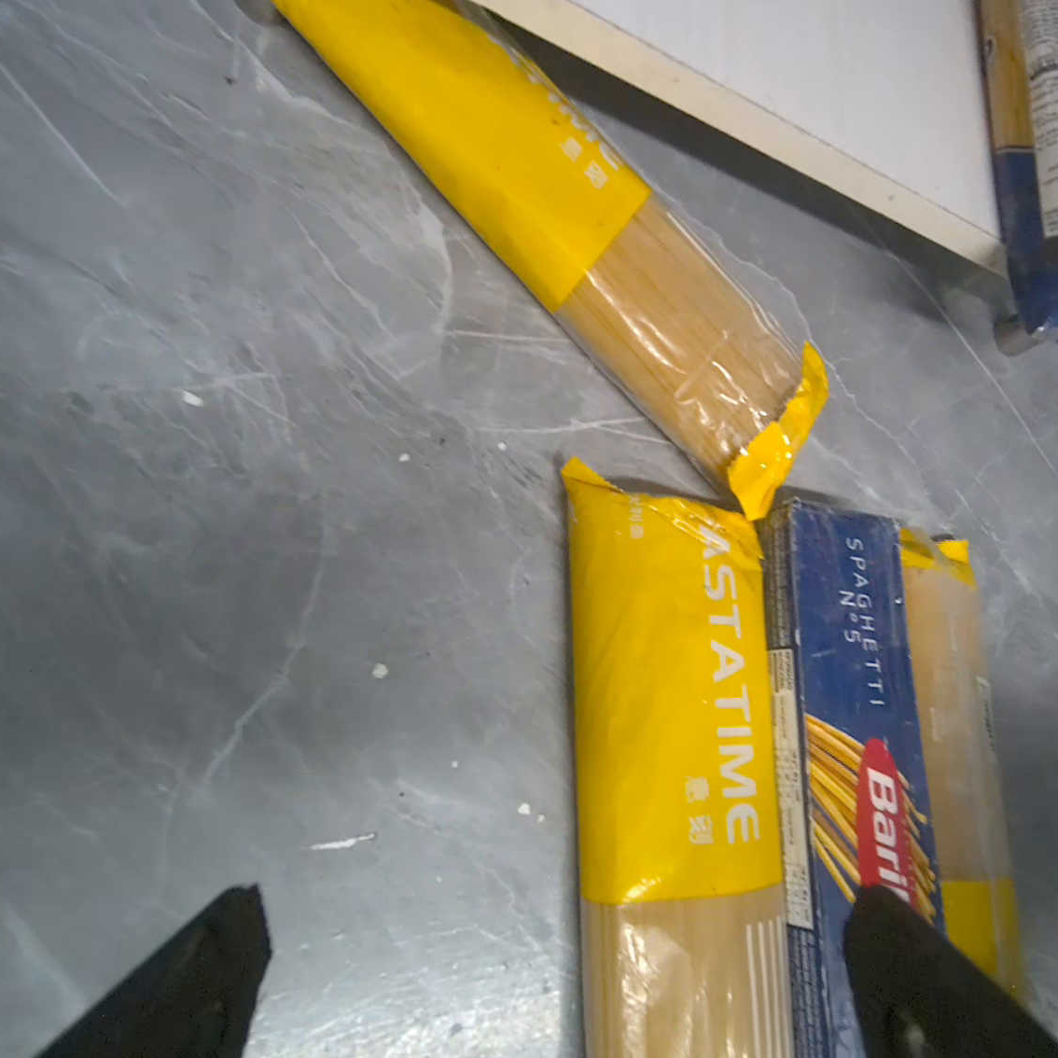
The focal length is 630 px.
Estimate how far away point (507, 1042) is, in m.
0.210
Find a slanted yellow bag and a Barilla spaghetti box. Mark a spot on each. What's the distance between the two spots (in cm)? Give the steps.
Slanted yellow bag: at (508, 149), depth: about 23.9 cm
Barilla spaghetti box: at (863, 833), depth: about 24.1 cm
Difference in the image plane: about 28.0 cm
Depth difference = 24.1 - 23.9 = 0.2 cm
Distance = sqrt(difference in the image plane^2 + depth difference^2) = sqrt(28.0^2 + 0.2^2) = 28.0 cm
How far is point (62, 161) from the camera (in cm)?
20.4
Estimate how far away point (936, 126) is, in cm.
31.0
